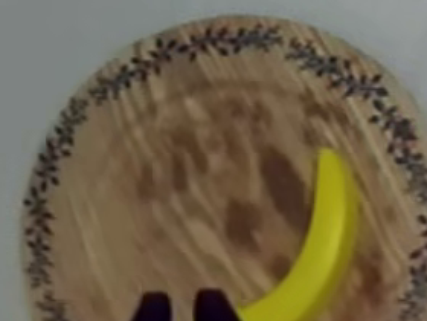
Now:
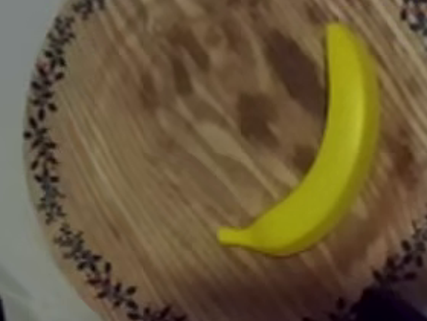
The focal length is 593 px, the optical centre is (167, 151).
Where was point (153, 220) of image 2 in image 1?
[131, 302]
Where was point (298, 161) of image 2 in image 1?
[275, 269]
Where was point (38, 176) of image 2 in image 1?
[31, 242]
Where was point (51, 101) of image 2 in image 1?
[54, 175]
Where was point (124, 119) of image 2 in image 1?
[119, 205]
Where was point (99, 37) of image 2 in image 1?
[109, 124]
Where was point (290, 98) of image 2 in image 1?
[276, 211]
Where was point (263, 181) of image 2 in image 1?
[240, 282]
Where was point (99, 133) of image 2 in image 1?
[95, 214]
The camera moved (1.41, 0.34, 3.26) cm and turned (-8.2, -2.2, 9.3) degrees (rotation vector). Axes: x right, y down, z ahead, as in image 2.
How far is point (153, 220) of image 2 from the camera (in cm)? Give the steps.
Same point in image 1: (131, 302)
Lens distortion: small
With the camera's turn undone = (131, 302) rotated by (8.2, 2.2, -9.3) degrees = (172, 216)
Parallax in x = 172 − 153 = 19 px
Pixels from centre = 172 − 167 = 5 px
Depth = (focal length × move right − pixels from centre × move ahead) / parallax = (593 × 1.41 − 5 × 3.26) / 19 = (836.13 − 16.3) / 19 = 819.83 / 19 = 43.1 cm
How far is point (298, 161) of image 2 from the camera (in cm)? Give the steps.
Same point in image 1: (275, 269)
Lens distortion: small
With the camera's turn undone = (275, 269) rotated by (8.2, 2.2, -9.3) degrees = (307, 163)
Parallax in x = 307 − 298 = 9 px, too small to triangulate
Depth by eye ≈ 39.0 cm
